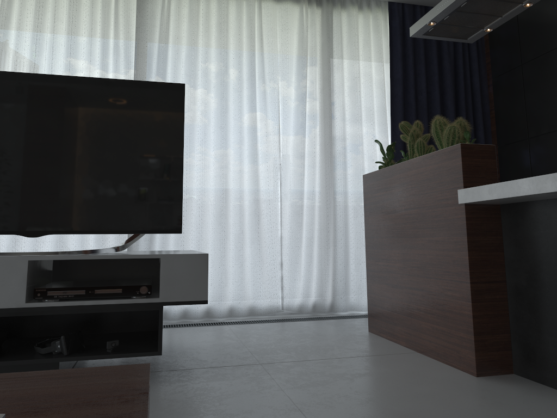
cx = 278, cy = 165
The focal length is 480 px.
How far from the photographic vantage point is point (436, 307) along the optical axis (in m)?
2.23

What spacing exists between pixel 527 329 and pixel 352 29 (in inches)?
110

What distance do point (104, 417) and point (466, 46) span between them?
4315 millimetres

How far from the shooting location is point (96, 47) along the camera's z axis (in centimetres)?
355

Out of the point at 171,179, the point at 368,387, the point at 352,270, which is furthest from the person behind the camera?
the point at 352,270

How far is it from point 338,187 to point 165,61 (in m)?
1.64

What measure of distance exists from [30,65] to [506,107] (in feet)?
12.1

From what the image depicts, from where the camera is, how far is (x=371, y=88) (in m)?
3.99

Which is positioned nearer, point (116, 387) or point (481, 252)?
point (116, 387)

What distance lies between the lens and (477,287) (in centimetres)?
200

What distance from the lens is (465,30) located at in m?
2.92

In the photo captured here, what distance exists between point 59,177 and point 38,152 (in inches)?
5.4

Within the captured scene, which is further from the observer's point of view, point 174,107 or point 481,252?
point 174,107

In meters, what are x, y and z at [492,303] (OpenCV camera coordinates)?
(0.89, 0.58, 2.01)

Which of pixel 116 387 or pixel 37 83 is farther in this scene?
pixel 37 83

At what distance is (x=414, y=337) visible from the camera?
241 cm

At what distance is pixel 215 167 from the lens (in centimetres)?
361

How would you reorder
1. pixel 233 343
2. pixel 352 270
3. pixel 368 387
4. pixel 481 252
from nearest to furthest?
pixel 368 387
pixel 481 252
pixel 233 343
pixel 352 270

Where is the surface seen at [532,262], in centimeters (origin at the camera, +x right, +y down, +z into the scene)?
(101, 38, 190)

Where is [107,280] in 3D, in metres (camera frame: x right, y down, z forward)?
(-0.82, 0.54, 2.30)

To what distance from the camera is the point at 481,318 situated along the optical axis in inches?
78.2

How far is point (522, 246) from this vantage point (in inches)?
77.1

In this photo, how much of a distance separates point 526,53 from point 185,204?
2.89 metres
